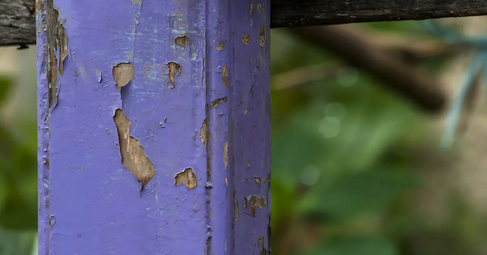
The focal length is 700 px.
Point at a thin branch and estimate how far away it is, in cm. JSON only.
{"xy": [377, 63], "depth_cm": 48.6}
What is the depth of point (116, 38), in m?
0.26
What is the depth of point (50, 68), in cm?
25.9
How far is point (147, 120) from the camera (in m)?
0.26
